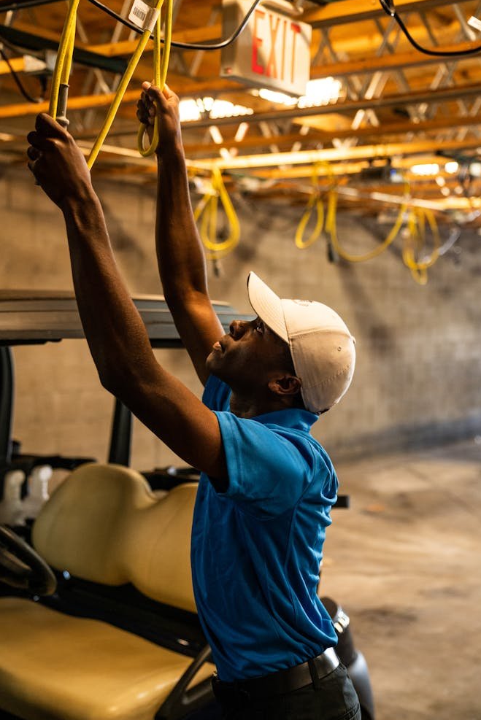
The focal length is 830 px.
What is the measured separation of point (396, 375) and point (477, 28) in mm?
9263

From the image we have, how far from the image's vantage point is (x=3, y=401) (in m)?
4.13

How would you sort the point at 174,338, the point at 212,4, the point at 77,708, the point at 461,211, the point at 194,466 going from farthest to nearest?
the point at 461,211
the point at 212,4
the point at 174,338
the point at 77,708
the point at 194,466

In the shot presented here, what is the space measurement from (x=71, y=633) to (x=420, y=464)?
26.7 feet

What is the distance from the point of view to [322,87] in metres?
5.46

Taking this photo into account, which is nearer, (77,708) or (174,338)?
(77,708)

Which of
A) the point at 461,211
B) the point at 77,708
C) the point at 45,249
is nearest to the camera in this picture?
the point at 77,708

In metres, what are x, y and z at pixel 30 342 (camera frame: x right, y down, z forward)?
(-0.67, -0.06, 2.66)

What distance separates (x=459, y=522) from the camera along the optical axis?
746cm

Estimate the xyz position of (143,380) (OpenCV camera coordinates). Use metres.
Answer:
(-0.17, 0.03, 1.42)

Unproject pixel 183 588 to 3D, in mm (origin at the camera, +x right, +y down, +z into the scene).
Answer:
(-205, 821, 2976)

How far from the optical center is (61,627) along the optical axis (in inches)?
124

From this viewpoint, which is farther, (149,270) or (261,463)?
(149,270)

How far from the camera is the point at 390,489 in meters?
8.98

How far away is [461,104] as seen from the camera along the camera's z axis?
5.99 metres

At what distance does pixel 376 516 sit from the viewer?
7.67 metres

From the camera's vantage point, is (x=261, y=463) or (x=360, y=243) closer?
(x=261, y=463)

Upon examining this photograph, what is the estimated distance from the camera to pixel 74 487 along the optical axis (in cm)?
353

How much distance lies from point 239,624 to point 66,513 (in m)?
1.91

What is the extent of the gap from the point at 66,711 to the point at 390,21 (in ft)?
12.0

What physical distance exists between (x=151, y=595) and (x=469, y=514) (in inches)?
210

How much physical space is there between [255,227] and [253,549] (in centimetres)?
820

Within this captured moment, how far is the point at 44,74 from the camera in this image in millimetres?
4326
